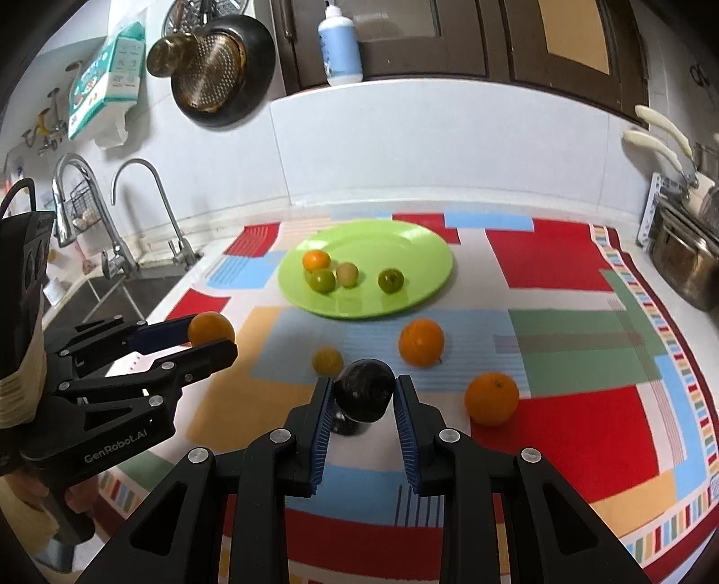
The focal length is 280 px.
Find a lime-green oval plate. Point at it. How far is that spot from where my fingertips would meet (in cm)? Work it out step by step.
Where the fingertips would meet: pixel (365, 385), depth ≈ 12.9 cm
Lime-green oval plate: pixel (418, 251), depth ≈ 35.6 cm
Ahead = object depth - fingertip depth = 35.6 - 12.9 = 22.7 cm
Right of the fingertips ≈ 7.1 cm
Down from the fingertips ≈ -11.2 cm
Distance = √(ahead² + right² + down²) = √(22.7² + 7.1² + (-11.2)²) = 26.3 cm
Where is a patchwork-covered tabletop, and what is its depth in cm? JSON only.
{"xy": [562, 422], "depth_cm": 16.5}
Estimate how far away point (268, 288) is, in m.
0.353
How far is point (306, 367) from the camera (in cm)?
24.7
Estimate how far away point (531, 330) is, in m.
0.243
